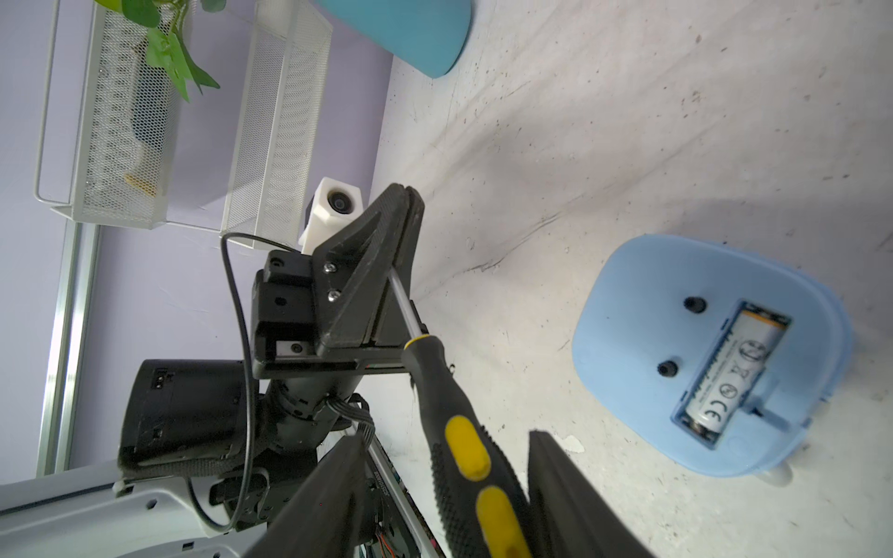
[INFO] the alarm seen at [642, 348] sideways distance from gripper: 9.8 cm to the right.
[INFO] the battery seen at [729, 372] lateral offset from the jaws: 11.8 cm to the right.
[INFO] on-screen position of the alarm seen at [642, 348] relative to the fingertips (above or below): Above.
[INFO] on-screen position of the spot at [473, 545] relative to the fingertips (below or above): Below.
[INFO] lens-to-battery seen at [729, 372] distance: 12.9 cm.
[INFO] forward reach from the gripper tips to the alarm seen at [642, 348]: 6.1 cm.
